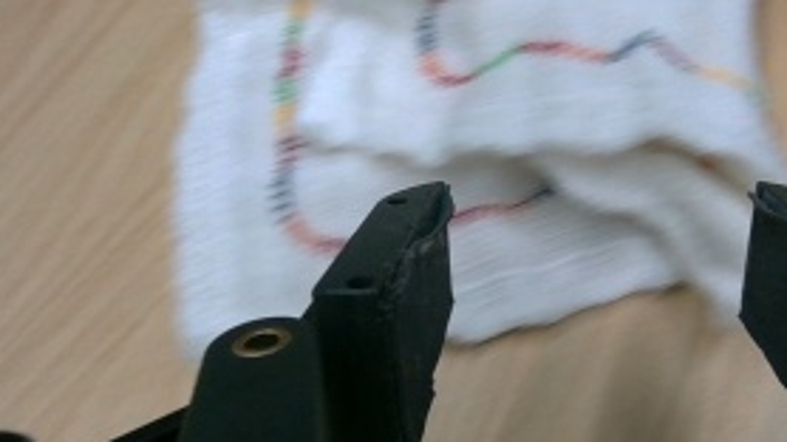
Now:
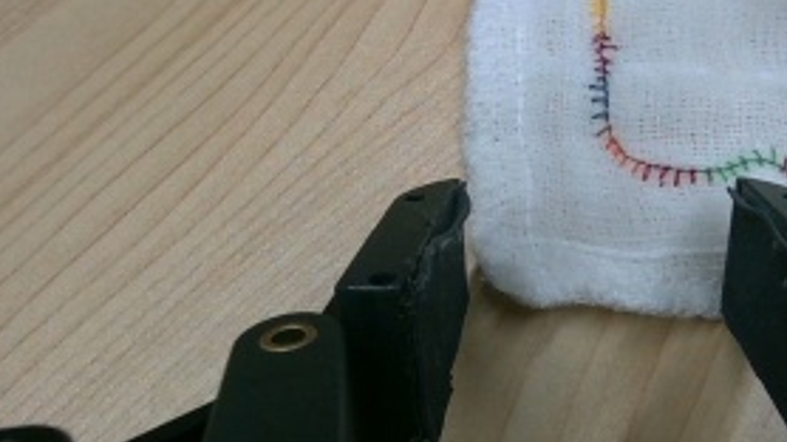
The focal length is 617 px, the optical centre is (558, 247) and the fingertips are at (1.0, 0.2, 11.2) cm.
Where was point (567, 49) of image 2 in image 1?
[255, 156]
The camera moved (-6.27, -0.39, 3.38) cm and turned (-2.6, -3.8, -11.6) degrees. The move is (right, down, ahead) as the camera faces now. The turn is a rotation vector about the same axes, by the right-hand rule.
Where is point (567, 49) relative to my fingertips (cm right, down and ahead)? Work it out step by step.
In image 1: (255, 156)
Lens distortion: small
With the camera's turn undone = (255, 156) rotated by (2.6, 3.8, 11.6) degrees = (328, 76)
Parallax in x = 328 - 567 = -239 px
Pixels from centre = 328 - 558 = -230 px
Depth = (focal length × move right - pixels from centre × move ahead) / parallax = (617 × (-6.27) - (-230) × 3.38) / (-239) = (-3868.59 - (-777.4)) / (-239) = -3091.19 / (-239) = 12.9 cm
Right of the camera = (x - centre x) × depth / focal length = (567 - 558) × 12.9 / 617 = 0.2 cm
Down from the camera = (y - centre y) × depth / focal length = (49 - 247) × 12.9 / 617 = -4.1 cm
From the fingertips = (right, down, depth) - fingertips = (0.2, -4.1, 12.9) - (1.0, 0.2, 11.2) = (-0.8, -4.3, 1.7) cm
Would closing now pinch that exact spot? no
